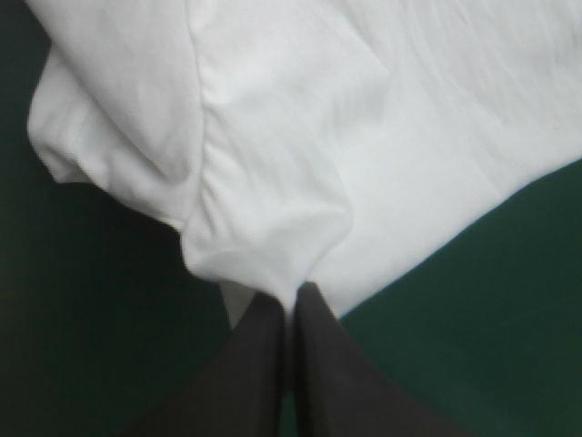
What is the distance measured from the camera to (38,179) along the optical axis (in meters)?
0.153

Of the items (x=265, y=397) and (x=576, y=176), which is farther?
(x=576, y=176)

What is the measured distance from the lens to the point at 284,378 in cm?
10.9

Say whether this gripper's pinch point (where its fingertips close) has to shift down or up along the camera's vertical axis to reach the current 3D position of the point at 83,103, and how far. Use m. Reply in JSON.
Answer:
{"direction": "up", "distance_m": 0.060}

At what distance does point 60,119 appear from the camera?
5.44 inches

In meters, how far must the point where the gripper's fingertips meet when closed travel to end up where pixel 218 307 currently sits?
0.068

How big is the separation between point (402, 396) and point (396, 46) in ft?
0.499

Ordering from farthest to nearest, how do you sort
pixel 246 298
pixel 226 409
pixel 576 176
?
pixel 576 176 → pixel 246 298 → pixel 226 409

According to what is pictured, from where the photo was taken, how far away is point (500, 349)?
228mm

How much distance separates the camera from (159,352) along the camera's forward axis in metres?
0.175

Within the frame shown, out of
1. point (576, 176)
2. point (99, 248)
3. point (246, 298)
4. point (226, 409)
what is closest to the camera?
point (226, 409)

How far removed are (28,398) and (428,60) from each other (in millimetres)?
204

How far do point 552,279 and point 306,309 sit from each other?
0.185m

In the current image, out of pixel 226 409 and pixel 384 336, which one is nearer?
pixel 226 409

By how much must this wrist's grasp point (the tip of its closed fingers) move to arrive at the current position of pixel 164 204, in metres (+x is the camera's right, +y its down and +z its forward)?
(-0.039, -0.029, 0.016)

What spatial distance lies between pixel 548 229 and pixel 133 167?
0.646 feet

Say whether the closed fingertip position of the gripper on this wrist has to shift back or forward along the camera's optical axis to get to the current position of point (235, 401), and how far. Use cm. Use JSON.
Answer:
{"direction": "back", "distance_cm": 5.3}

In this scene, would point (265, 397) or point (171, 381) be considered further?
point (171, 381)

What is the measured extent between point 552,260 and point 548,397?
78 millimetres

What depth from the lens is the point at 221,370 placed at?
77 mm

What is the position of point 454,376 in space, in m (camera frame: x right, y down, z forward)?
(0.081, 0.088, 0.222)

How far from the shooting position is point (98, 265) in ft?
0.536

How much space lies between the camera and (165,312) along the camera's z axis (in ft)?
0.569

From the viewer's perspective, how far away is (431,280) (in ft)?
0.685

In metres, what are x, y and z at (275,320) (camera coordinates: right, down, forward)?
(-0.003, 0.026, 0.094)

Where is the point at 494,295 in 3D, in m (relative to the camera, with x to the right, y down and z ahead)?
(0.101, 0.048, 0.221)
